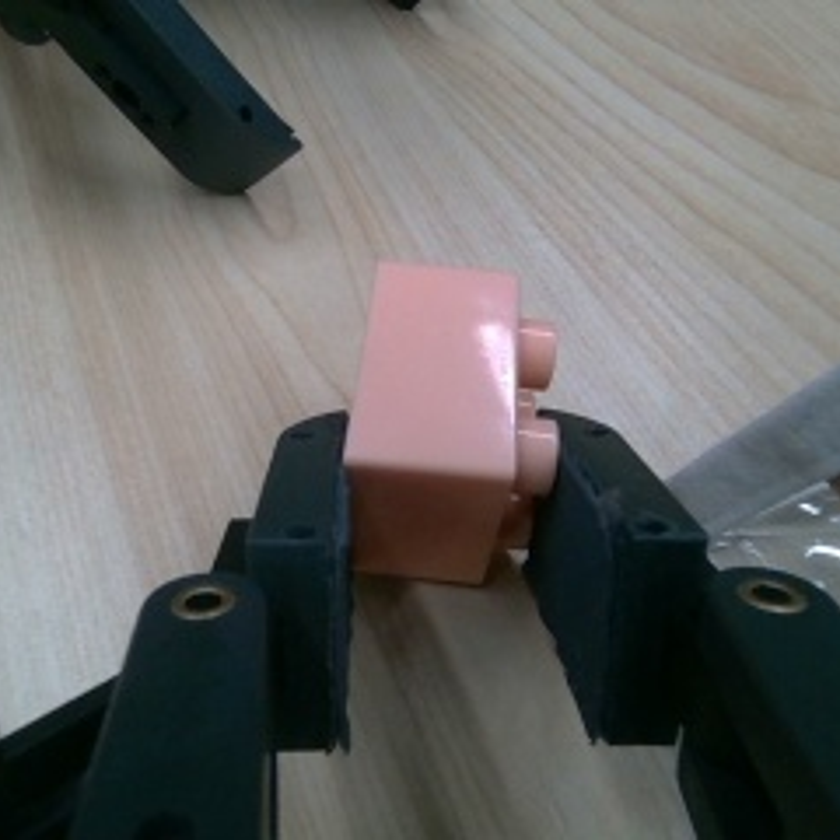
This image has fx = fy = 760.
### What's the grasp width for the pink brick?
0.9 inches

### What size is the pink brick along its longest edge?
1.6 inches

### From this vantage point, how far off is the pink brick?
3.3 inches

